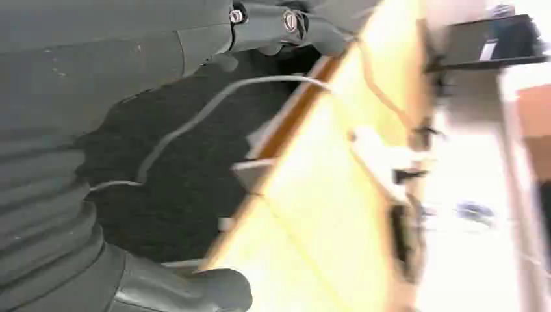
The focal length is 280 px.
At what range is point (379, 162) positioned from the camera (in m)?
0.550

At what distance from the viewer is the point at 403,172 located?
595 millimetres

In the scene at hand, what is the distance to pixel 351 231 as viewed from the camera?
1.523ft

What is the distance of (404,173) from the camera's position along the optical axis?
0.594 m

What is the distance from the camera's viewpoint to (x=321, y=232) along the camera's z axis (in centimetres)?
39.0

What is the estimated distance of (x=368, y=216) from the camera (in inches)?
20.68

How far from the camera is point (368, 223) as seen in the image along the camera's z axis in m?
0.522

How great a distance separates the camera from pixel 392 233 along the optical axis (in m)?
0.616
